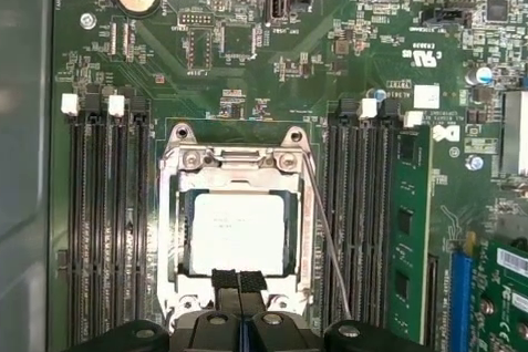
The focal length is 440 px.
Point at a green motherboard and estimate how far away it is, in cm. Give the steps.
Position in the image: (241, 43)
Edges: (52, 140), (503, 165)
Span in the image = sqrt((503 - 52)**2 + (165 - 140)**2) = 452 px
Actual span ~ 22.9 cm
Distance from the camera = focal length * actual span / span in the image = 440 * 22.9 / 452 = 22.3 cm
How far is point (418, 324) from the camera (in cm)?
19.2
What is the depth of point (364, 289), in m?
0.221
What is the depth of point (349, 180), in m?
0.218
